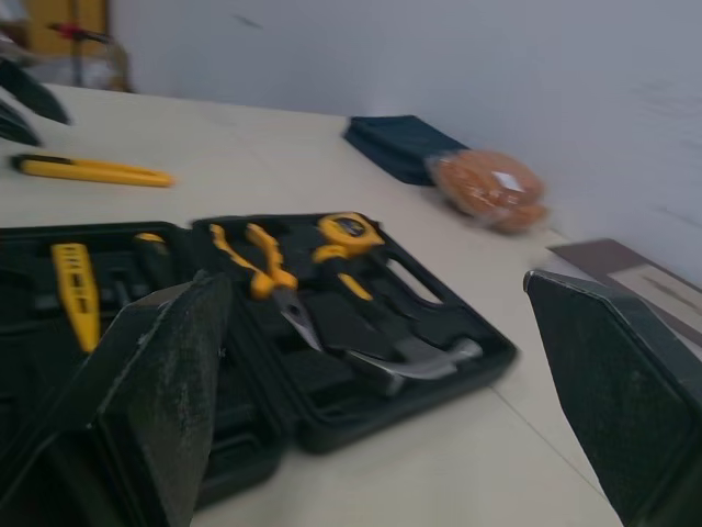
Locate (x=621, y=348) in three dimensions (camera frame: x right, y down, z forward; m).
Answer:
(0.041, 0.013, 0.065)

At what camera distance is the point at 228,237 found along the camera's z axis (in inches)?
14.64

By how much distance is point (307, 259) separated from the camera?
363mm

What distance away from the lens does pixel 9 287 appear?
0.881ft

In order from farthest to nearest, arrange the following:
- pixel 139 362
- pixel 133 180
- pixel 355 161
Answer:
pixel 355 161, pixel 133 180, pixel 139 362

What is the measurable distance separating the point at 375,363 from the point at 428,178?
1.550 feet

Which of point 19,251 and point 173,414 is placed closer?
point 173,414

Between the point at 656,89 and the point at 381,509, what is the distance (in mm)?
629

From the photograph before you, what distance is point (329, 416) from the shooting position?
229 mm

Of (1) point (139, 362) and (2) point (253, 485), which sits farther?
(2) point (253, 485)

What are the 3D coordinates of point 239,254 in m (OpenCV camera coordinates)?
(-0.092, -0.006, 0.347)

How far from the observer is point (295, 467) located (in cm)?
22.6

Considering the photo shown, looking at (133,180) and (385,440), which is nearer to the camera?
(385,440)

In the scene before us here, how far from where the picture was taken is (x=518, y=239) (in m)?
0.60

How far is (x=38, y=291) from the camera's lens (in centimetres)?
26.1

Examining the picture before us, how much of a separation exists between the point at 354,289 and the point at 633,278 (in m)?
0.37

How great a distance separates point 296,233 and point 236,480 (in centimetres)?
23.6

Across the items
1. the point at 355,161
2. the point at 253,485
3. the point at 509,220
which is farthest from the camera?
the point at 355,161

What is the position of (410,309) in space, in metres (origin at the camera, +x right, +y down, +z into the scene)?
(0.045, 0.037, 0.337)

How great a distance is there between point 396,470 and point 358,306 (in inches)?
4.65

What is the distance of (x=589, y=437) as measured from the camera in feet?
0.24

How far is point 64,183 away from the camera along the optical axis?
1.353ft

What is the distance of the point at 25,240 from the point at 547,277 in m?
0.34
